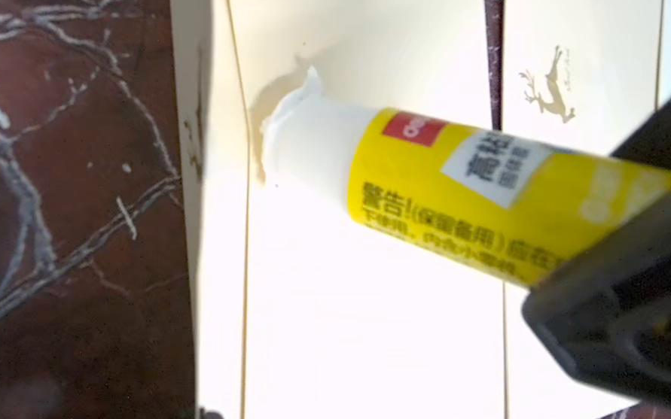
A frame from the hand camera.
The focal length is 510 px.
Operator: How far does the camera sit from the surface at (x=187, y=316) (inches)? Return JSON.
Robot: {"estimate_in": 4.5}
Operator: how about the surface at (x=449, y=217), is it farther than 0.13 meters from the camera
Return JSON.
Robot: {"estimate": false}
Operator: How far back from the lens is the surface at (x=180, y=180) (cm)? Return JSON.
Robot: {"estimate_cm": 11.0}
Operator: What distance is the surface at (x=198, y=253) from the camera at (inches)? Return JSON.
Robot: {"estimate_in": 4.5}
